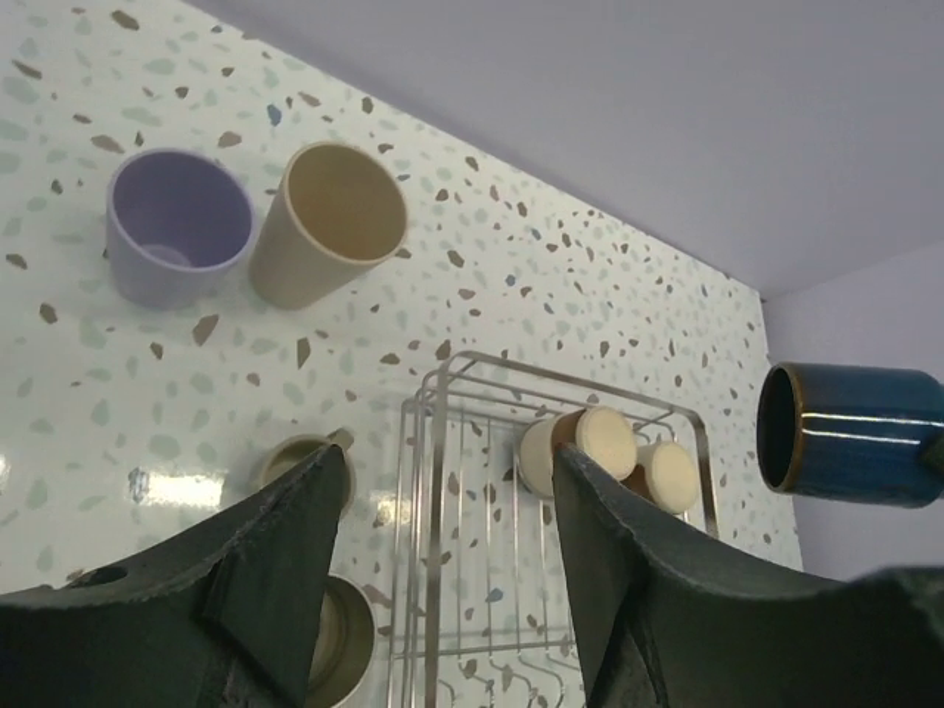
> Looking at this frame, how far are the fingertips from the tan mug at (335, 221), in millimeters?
326 millimeters
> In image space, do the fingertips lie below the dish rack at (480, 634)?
no
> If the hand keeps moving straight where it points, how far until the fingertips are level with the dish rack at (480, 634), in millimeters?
68 millimeters
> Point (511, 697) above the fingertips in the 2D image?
no
